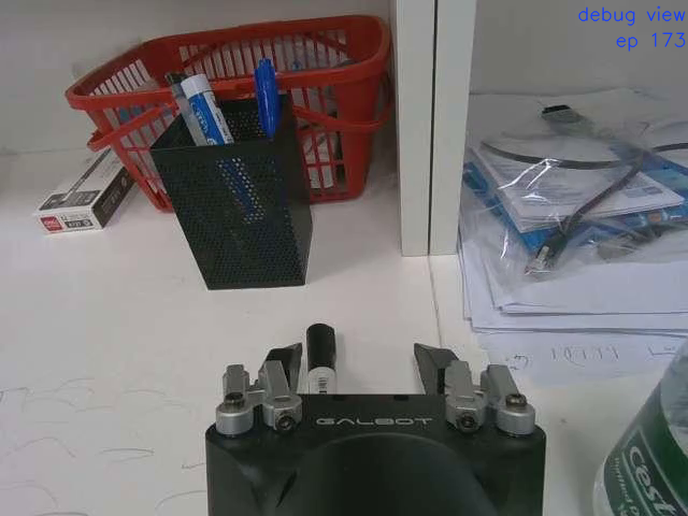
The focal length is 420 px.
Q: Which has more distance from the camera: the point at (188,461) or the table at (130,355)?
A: table at (130,355)
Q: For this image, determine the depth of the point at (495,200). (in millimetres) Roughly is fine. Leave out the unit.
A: 294
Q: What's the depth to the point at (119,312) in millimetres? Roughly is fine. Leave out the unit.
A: 296
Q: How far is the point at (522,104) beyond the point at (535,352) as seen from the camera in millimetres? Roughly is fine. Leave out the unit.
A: 183
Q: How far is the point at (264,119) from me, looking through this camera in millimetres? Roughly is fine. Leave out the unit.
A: 272
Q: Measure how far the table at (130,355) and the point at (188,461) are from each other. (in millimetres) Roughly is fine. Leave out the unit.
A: 91
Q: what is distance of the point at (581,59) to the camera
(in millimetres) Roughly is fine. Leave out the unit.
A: 432
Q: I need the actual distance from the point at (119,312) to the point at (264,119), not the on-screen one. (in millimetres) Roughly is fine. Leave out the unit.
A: 169
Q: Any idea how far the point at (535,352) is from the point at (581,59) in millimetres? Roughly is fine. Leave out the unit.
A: 358
